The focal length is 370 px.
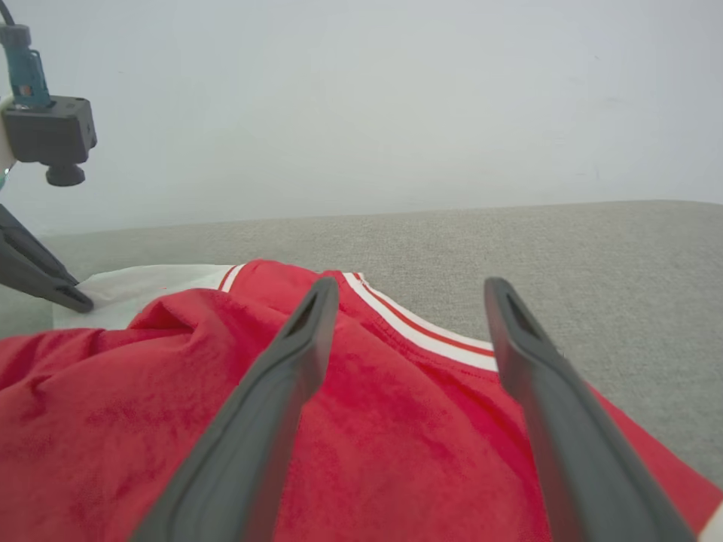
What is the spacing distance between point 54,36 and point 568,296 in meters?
0.689

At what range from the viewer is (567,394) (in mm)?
66

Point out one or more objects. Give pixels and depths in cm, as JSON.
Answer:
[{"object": "pale wall", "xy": [378, 97], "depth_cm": 47.6}]

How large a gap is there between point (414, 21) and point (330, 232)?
28.0 centimetres

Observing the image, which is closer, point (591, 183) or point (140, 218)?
point (591, 183)

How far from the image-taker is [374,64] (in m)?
0.455

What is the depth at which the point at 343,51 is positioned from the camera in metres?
0.454

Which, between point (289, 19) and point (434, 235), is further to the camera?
point (289, 19)

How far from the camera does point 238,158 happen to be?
55.6 cm

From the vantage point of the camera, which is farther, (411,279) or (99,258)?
(99,258)

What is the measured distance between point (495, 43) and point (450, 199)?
0.670 feet

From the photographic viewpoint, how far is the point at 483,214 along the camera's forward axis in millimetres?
365

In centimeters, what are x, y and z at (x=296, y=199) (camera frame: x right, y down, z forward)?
(-9.8, -10.9, 57.6)

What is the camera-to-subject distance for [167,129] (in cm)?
55.2

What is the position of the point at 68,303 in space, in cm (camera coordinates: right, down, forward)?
(-20.6, 2.3, 27.9)

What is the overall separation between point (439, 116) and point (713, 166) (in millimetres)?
384

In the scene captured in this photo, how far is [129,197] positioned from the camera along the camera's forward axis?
2.058 ft

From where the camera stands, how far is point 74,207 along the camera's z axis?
65.8 cm
